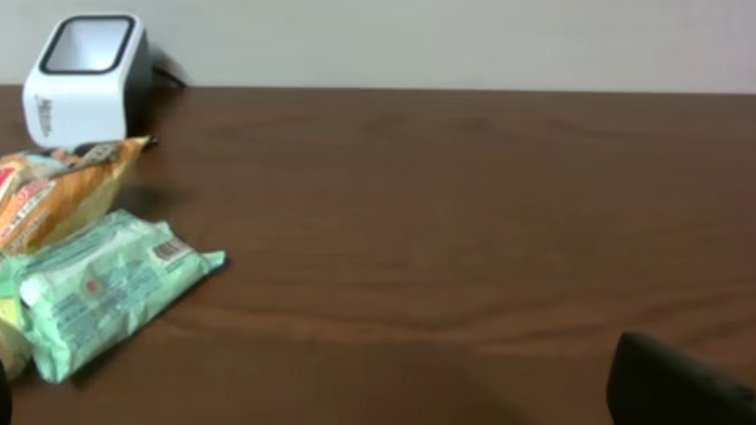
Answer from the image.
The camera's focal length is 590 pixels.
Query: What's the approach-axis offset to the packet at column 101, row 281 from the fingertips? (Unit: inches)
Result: 7.5 in forward.
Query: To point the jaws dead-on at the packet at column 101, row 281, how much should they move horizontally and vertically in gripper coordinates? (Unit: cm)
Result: You'd move 10.5 cm to the left and 10.9 cm down.
